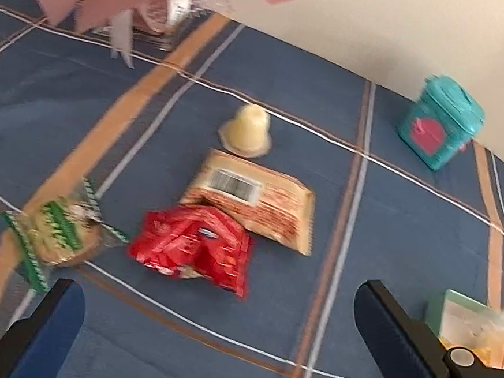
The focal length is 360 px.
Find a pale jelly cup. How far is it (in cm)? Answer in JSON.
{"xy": [248, 130], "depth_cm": 31.0}
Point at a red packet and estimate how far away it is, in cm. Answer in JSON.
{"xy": [192, 246], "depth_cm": 22.3}
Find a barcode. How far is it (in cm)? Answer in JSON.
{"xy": [234, 184], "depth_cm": 26.5}
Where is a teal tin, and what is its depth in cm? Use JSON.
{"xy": [441, 122], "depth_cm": 33.6}
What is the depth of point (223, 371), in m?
0.21
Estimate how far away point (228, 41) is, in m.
0.43
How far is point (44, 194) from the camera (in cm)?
25.9
